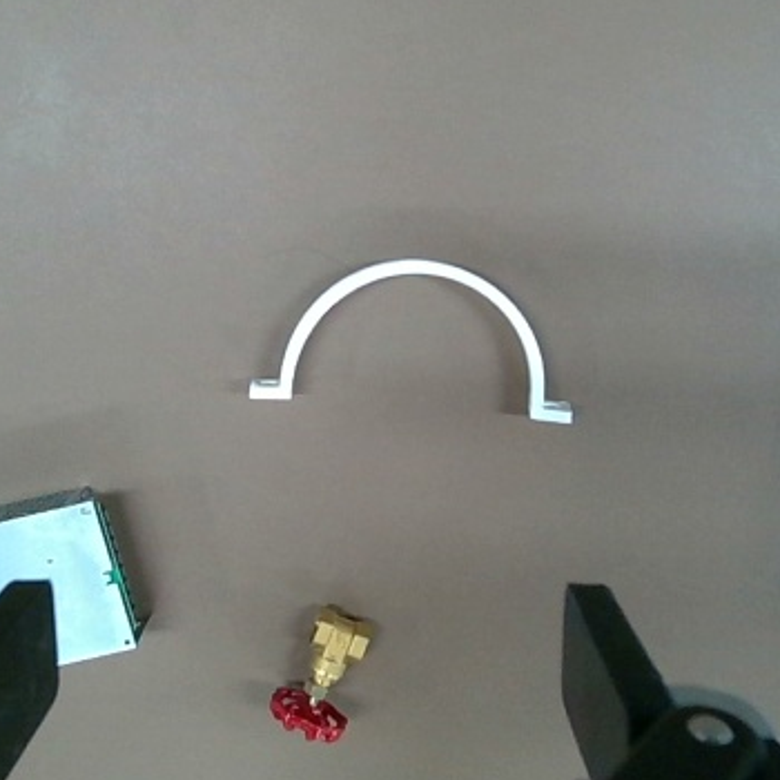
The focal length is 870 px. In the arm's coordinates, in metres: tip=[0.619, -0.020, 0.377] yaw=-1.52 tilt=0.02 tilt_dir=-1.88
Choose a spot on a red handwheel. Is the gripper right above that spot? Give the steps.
Red handwheel: at (310, 716)
Going straight down, the gripper lands at: (335, 344)
Offset right in the image ≈ -0.019 m
Offset up in the image ≈ -0.233 m
Image right, in the arm's axes = (cos(yaw), sin(yaw)) = (cos(-1.52), sin(-1.52)) = (0.051, -0.999)
Image up, in the arm's axes = (-sin(yaw), cos(yaw)) = (0.999, 0.051)
Move = offset right · image right + offset up · image up = -0.019 · (0.051, -0.999) + (-0.233) · (0.999, 0.051) = (-0.234, 0.007) m
Goal = tip + move = (0.619, -0.020) + (-0.234, 0.007) = (0.385, -0.013) m
Length of the move = √((-0.234)² + 0.007²) = 0.234 m
Lined up (within 0.02 m)? 0.234 ≥ 0.02, so no
